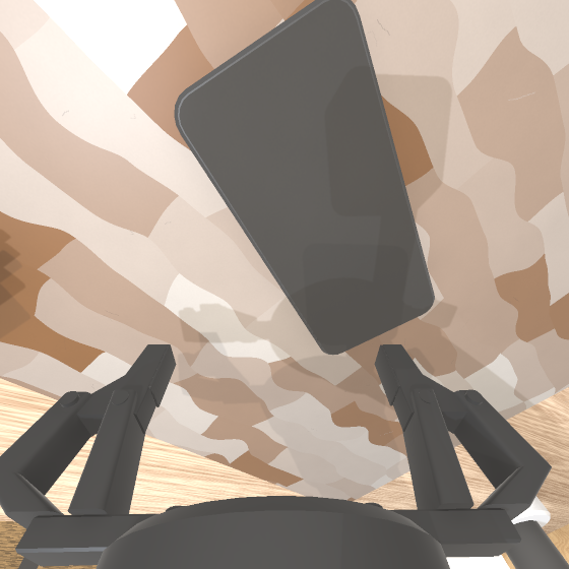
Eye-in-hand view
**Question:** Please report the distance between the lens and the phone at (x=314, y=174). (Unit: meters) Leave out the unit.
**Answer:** 0.106

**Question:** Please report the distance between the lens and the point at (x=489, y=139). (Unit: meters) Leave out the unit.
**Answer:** 0.116

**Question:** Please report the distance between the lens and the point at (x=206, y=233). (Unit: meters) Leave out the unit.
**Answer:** 0.120

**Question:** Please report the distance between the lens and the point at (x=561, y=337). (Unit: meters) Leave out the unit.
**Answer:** 0.191

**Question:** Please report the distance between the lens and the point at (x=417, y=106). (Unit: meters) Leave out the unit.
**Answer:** 0.106

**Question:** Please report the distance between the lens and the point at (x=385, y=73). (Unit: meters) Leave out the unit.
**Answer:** 0.099

